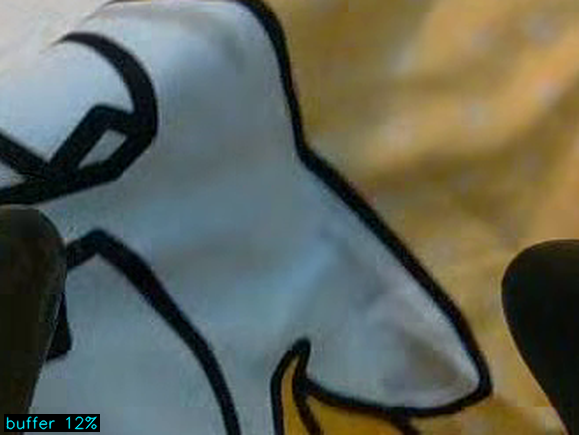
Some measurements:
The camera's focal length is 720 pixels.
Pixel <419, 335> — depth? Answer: ~234 mm
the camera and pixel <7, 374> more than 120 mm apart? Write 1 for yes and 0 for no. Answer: 0
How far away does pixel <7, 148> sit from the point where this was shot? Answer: ~153 mm
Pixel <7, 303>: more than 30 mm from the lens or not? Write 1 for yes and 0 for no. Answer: 1
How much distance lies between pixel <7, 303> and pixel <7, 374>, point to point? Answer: ~8 mm
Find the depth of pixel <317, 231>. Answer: ~224 mm
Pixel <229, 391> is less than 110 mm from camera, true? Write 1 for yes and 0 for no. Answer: 0
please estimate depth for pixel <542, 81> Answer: ~264 mm
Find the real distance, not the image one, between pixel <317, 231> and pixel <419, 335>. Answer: ~48 mm
